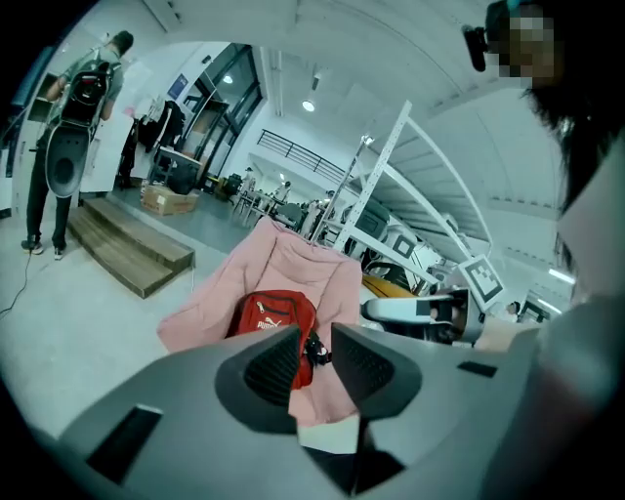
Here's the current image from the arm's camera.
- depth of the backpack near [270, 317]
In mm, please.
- approx. 507mm
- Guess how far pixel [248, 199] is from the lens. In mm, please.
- approx. 3414mm
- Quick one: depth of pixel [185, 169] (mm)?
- approx. 1462mm
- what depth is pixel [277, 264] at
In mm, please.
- approx. 733mm
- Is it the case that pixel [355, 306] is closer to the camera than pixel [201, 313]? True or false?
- false
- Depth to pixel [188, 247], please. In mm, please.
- approx. 1209mm
